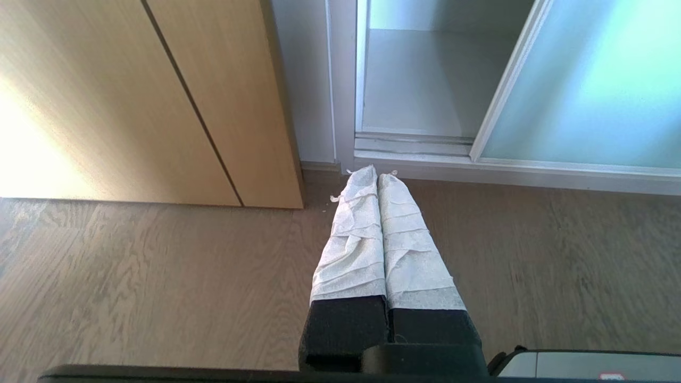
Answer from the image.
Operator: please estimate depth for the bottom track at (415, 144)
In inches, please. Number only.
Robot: 35.2
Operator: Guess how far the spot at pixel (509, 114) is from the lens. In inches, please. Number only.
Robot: 29.2
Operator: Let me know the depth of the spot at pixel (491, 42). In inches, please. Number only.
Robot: 44.5
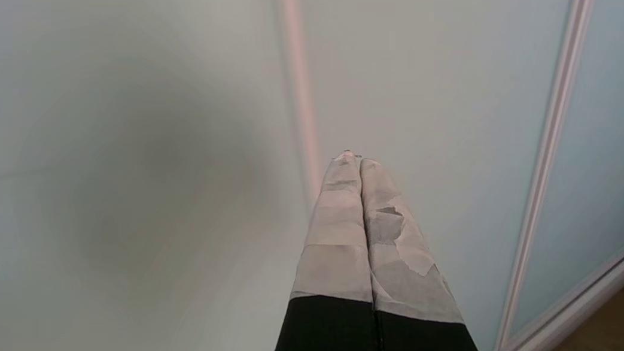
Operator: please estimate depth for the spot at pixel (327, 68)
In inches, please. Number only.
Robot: 18.3
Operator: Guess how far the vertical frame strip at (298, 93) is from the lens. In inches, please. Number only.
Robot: 18.2
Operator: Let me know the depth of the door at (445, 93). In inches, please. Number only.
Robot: 22.1
